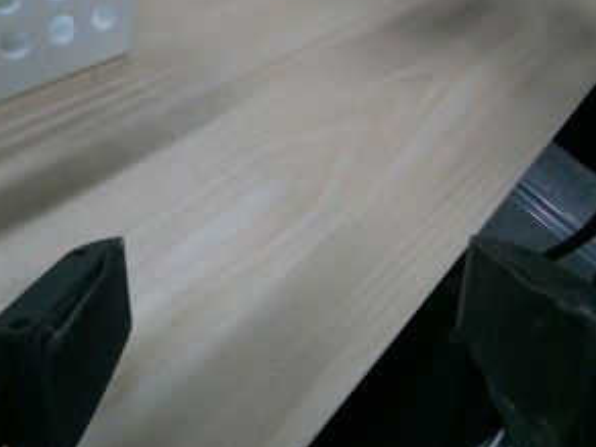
**Question:** depth from camera for the spot at pixel [501, 352]
1. 17.2 cm
2. 8.2 cm
**Answer:** 2. 8.2 cm

**Question:** Estimate the camera's range to the spot at pixel [476, 143].
1. 13.5 cm
2. 20.7 cm
**Answer:** 2. 20.7 cm

**Question:** Which one is closer to the lens, the spot at pixel [545, 437] or the spot at pixel [343, 113], in this image?
1. the spot at pixel [545, 437]
2. the spot at pixel [343, 113]
**Answer:** 1. the spot at pixel [545, 437]

**Question:** How much distance separates the camera from the spot at pixel [490, 158]?
1. 20.5 cm
2. 32.5 cm
3. 12.9 cm
**Answer:** 1. 20.5 cm

**Question:** What's the camera depth reading for the spot at pixel [462, 399]?
1. 72.4 cm
2. 22.4 cm
3. 12.5 cm
4. 40.3 cm
**Answer:** 2. 22.4 cm

**Question:** For this image, determine the depth of the spot at pixel [450, 66].
1. 33.7 cm
2. 23.3 cm
**Answer:** 2. 23.3 cm

